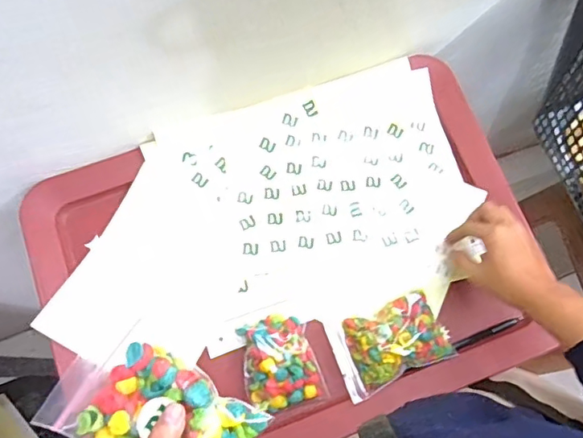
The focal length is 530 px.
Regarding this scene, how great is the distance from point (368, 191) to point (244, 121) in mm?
165

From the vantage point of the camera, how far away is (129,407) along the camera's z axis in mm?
340

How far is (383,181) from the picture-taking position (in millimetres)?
602

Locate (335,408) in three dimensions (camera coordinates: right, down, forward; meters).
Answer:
(0.044, 0.188, 0.519)

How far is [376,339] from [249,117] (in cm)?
28.7

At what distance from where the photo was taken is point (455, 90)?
61.2 centimetres

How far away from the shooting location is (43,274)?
578 mm

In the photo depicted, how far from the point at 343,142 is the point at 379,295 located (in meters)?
0.183

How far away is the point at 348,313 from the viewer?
1.829ft

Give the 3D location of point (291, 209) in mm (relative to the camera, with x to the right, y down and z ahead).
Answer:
(0, -10, 594)

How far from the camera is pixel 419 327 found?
0.537 m

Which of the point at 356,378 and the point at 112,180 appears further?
the point at 112,180

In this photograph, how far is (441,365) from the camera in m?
0.534

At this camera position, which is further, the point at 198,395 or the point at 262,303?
the point at 262,303

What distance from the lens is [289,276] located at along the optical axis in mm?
573

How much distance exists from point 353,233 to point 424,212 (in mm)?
85

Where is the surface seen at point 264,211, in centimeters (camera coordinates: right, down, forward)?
(-3.0, -0.9, 59.5)

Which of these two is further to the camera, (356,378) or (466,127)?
(466,127)

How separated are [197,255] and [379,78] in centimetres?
29.6

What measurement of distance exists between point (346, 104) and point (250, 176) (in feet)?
0.467

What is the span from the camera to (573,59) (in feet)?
2.012

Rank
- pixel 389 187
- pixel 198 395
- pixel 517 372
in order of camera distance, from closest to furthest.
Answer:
pixel 198 395, pixel 517 372, pixel 389 187

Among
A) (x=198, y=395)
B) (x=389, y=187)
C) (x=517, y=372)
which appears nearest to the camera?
(x=198, y=395)
